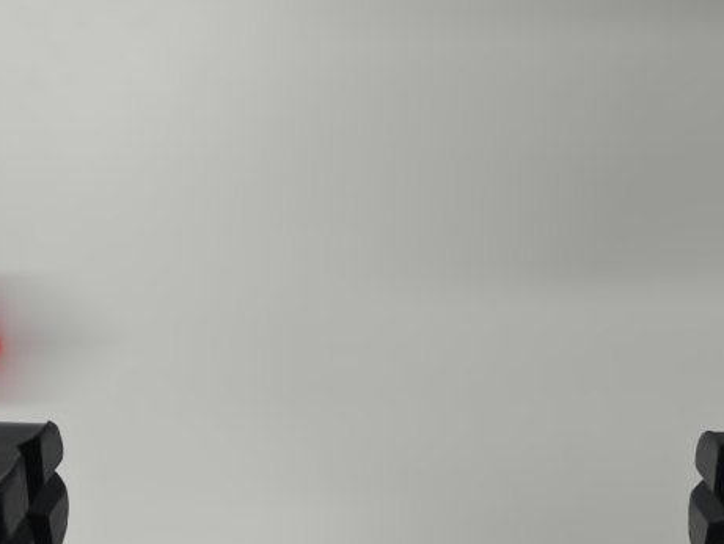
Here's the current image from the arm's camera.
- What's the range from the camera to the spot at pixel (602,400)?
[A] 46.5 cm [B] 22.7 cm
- A
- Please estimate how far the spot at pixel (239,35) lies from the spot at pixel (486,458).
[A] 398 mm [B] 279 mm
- B
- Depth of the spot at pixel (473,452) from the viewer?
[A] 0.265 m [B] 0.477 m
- B
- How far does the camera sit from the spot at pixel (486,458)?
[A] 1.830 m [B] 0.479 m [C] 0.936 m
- B
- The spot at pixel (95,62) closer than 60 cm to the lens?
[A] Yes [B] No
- A
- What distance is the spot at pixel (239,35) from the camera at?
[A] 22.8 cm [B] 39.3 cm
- B
